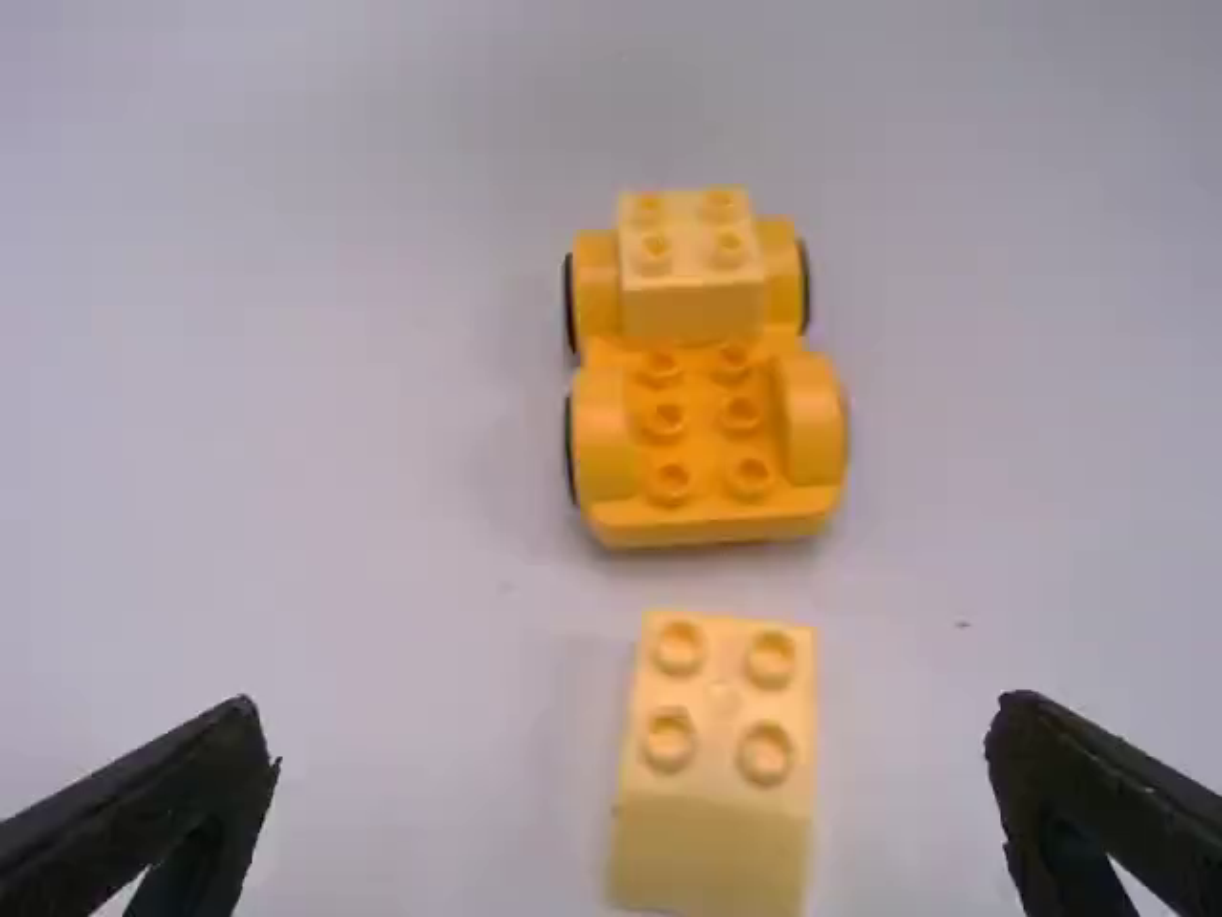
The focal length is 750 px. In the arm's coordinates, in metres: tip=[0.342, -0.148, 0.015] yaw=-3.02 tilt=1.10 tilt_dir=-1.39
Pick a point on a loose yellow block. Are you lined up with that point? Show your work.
Loose yellow block: at (716, 767)
Where the gripper would land if lowered straight down: (655, 798)
Gap right in the picture ~ 0.010 m
Gap up in the picture ~ 0.005 m
Picture right, in the arm's axes = (cos(yaw), sin(yaw)) = (cos(-3.02), sin(-3.02)) = (-0.993, -0.121)
Picture up, in the arm's axes = (-sin(yaw), cos(yaw)) = (0.121, -0.993)
Move = gap right * picture right + gap up * picture up = 0.010 * (-0.993, -0.121) + 0.005 * (0.121, -0.993) = (-0.009, -0.006) m
Target = tip + move = (0.342, -0.148) + (-0.009, -0.006) = (0.333, -0.154) m
Length of the move = sqrt((-0.009)**2 + (-0.006)**2) = 0.011 m
Lined up (within 0.02 m)? 0.011 < 0.02, so yes
